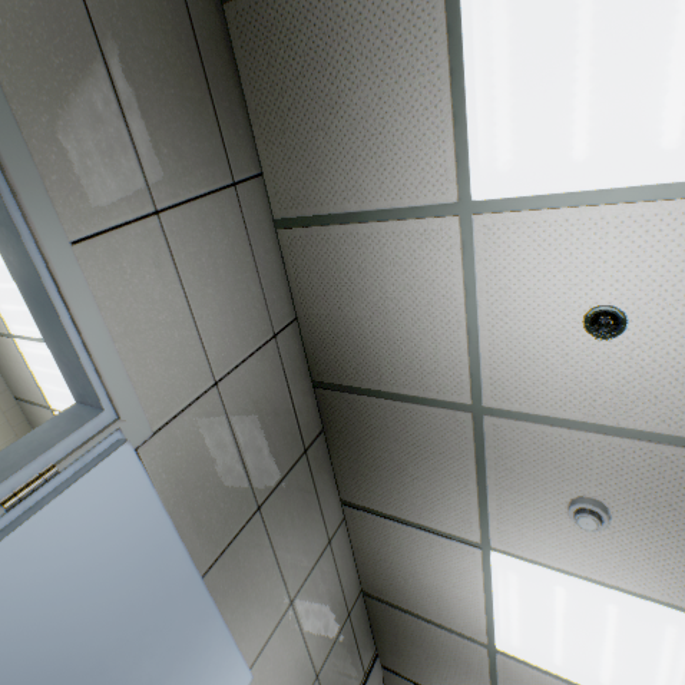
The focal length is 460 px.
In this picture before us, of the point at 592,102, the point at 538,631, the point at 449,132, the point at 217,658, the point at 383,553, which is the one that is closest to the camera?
the point at 592,102

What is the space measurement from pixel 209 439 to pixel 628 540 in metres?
2.04

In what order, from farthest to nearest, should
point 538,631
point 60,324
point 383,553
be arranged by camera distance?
1. point 383,553
2. point 538,631
3. point 60,324

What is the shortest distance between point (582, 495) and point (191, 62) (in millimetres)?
2638

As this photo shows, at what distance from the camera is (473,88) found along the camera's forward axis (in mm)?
1695

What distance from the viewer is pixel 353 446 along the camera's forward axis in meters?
2.94

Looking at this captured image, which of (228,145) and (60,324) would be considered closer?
(60,324)

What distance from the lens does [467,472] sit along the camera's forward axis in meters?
2.60

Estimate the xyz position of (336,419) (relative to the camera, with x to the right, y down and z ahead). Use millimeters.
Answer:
(-54, 480, 2895)

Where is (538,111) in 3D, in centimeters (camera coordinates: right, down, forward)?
(66, -80, 165)

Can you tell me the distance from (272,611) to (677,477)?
216cm

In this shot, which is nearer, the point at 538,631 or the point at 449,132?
the point at 449,132

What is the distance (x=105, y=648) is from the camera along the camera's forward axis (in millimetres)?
1545

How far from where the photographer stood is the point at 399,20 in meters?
1.69

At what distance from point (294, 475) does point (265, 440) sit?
40 cm

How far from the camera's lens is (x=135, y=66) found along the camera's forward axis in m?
1.63

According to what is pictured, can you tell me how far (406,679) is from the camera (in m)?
4.09

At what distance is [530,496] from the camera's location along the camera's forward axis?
247cm

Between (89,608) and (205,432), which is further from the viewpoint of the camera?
(205,432)

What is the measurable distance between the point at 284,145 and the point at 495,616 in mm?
3121

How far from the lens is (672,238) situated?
5.45 feet

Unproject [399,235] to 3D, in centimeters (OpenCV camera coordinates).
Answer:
(24, -48, 210)

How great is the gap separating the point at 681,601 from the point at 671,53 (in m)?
2.36
